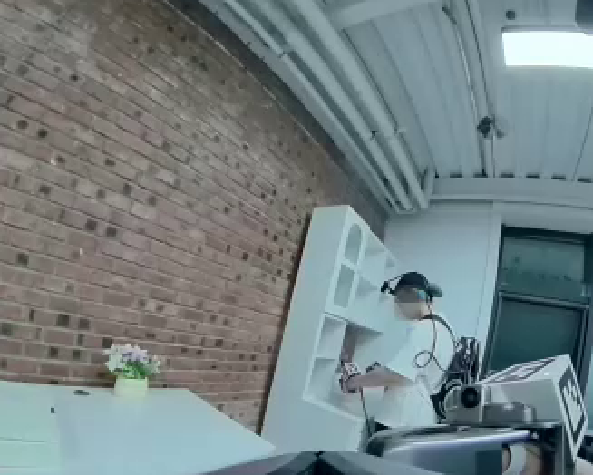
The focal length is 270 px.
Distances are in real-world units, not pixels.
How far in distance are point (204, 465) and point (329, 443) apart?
860mm

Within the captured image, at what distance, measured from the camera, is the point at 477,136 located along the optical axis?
6.818 ft

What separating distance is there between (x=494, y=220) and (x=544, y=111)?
1.061m

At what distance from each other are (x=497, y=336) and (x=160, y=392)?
8.571ft

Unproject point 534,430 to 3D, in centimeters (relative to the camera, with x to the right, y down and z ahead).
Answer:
(15.3, 11.3, 10.7)

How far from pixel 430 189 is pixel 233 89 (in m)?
2.004

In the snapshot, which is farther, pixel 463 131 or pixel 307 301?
pixel 463 131

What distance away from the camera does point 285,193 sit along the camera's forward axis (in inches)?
68.40

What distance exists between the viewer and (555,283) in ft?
6.143

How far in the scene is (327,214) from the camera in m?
1.754

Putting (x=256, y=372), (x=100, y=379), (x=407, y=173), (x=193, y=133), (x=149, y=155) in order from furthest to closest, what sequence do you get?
(x=407, y=173) → (x=256, y=372) → (x=193, y=133) → (x=149, y=155) → (x=100, y=379)

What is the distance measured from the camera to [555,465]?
0.282 feet

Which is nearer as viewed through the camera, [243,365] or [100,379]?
[100,379]

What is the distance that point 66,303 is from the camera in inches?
32.48

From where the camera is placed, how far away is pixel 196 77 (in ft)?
4.229

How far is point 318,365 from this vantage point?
1.432 m

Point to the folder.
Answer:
(2, 425)

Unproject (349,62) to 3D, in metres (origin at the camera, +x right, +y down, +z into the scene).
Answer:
(0.267, -0.987, 1.475)
